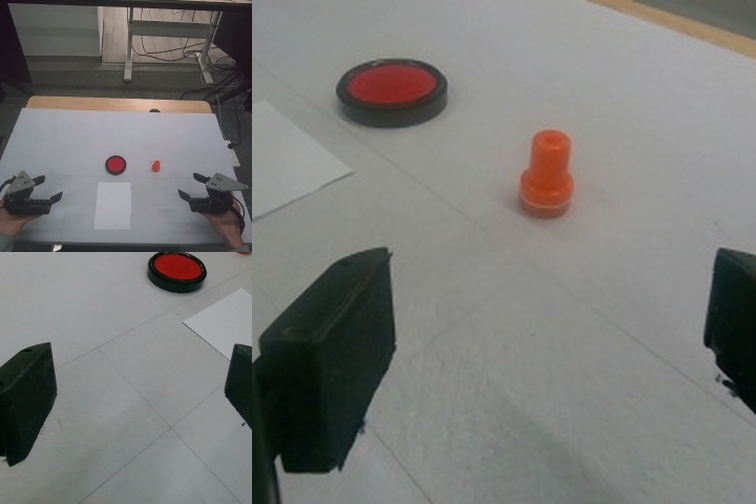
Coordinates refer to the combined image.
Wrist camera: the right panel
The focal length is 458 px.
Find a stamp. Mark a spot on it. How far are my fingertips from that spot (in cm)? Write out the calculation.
Where the fingertips would meet: pixel (545, 277), depth ≈ 11.2 cm
Stamp: pixel (549, 173), depth ≈ 21.2 cm
Forward = object depth − fingertip depth = 21.2 − 11.2 = 10.0 cm
Right of the fingertips ≈ 1.0 cm
Down from the fingertips ≈ -4.3 cm
Straight-line distance = √(forward² + right² + down²) = √(10.0² + 1.0² + (-4.3)²) = 10.9 cm
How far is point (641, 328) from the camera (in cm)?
18.2
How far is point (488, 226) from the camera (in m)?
0.220
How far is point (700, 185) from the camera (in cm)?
24.8
